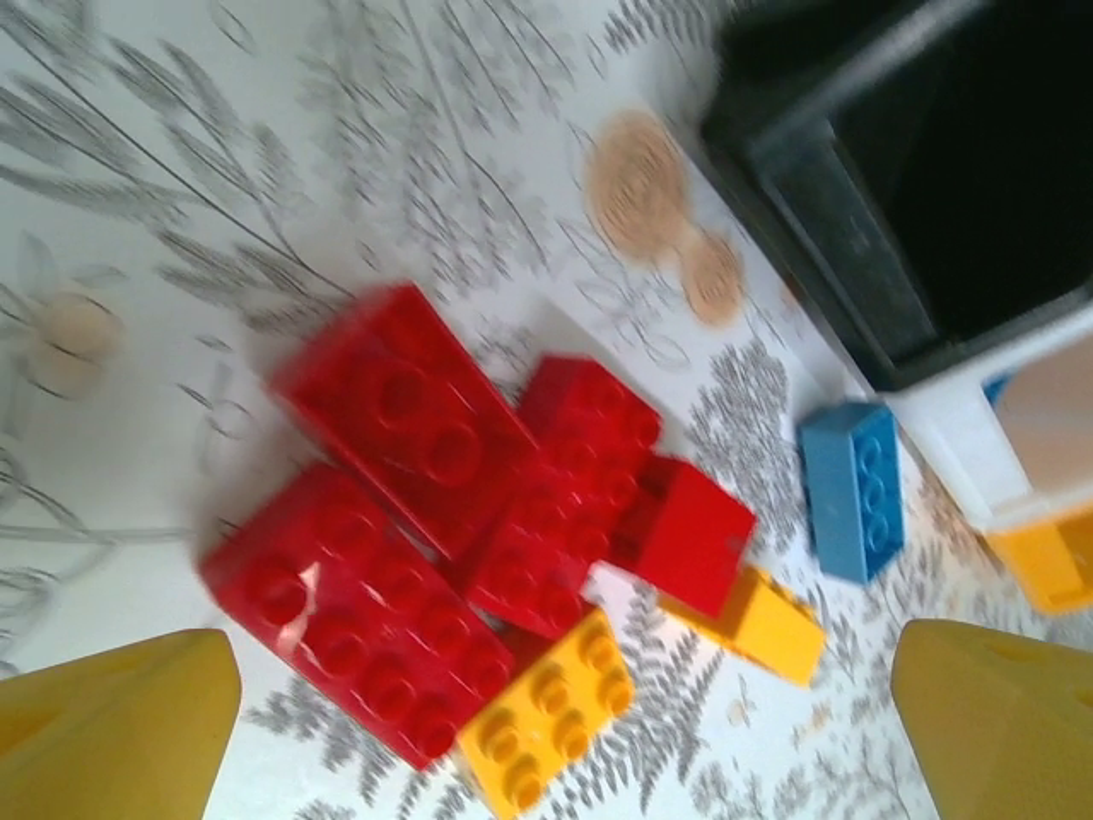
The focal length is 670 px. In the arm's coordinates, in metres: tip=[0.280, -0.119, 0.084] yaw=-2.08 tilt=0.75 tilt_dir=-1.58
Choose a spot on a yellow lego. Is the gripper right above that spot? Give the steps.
Yellow lego: pixel (540, 725)
Spot straight below the gripper: (402, 562)
Gap right in the image: about 0.034 m
Gap up in the image: about -0.049 m
Image right, in the arm's axes = (cos(yaw), sin(yaw)) = (cos(-2.08), sin(-2.08)) = (-0.487, -0.873)
Image up, in the arm's axes = (-sin(yaw), cos(yaw)) = (0.873, -0.487)
Move = gap right * image right + gap up * image up = 0.034 * (-0.487, -0.873) + (-0.049) * (0.873, -0.487) = (-0.059, -0.006) m
Goal = tip + move = (0.280, -0.119) + (-0.059, -0.006) = (0.221, -0.125) m
Length of the move = sqrt((-0.059)^2 + (-0.006)^2) = 0.059 m
Lined up (within 0.02 m)? 0.059 >= 0.02, so no
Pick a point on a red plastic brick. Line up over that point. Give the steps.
Red plastic brick: pixel (320, 579)
Spot straight below the gripper: (402, 562)
Gap right in the image: about -0.016 m
Gap up in the image: about 0.000 m
Image right, in the arm's axes = (cos(yaw), sin(yaw)) = (cos(-2.08), sin(-2.08)) = (-0.487, -0.873)
Image up, in the arm's axes = (-sin(yaw), cos(yaw)) = (0.873, -0.487)
Move = gap right * image right + gap up * image up = -0.016 * (-0.487, -0.873) + 0.000 * (0.873, -0.487) = (0.008, 0.014) m
Goal = tip + move = (0.280, -0.119) + (0.008, 0.014) = (0.288, -0.105) m
Length of the move = sqrt(0.008^2 + 0.014^2) = 0.016 m
Lined up already (within 0.02 m)? 0.016 < 0.02, so yes
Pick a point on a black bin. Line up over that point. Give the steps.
Black bin: pixel (900, 146)
Spot straight below the gripper: (402, 562)
Gap right in the image: about 0.227 m
Gap up in the image: about 0.117 m
Image right, in the arm's axes = (cos(yaw), sin(yaw)) = (cos(-2.08), sin(-2.08)) = (-0.487, -0.873)
Image up, in the arm's axes = (-sin(yaw), cos(yaw)) = (0.873, -0.487)
Move = gap right * image right + gap up * image up = 0.227 * (-0.487, -0.873) + 0.117 * (0.873, -0.487) = (-0.008, -0.255) m
Goal = tip + move = (0.280, -0.119) + (-0.008, -0.255) = (0.272, -0.374) m
Length of the move = sqrt((-0.008)^2 + (-0.255)^2) = 0.255 m
Lined up already (within 0.02 m)? 0.255 >= 0.02, so no
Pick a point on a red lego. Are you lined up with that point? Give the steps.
Red lego: pixel (680, 537)
Spot straight below the gripper: (402, 562)
Gap right in the image: about 0.070 m
Gap up in the image: about -0.007 m (measured parallel to the ground, though from here the point appears above the landing spot)
Image right, in the arm's axes = (cos(yaw), sin(yaw)) = (cos(-2.08), sin(-2.08)) = (-0.487, -0.873)
Image up, in the arm's axes = (-sin(yaw), cos(yaw)) = (0.873, -0.487)
Move = gap right * image right + gap up * image up = 0.070 * (-0.487, -0.873) + (-0.007) * (0.873, -0.487) = (-0.040, -0.058) m
Goal = tip + move = (0.280, -0.119) + (-0.040, -0.058) = (0.240, -0.177) m
Length of the move = sqrt((-0.040)^2 + (-0.058)^2) = 0.070 m
Lined up (within 0.02 m)? 0.070 >= 0.02, so no
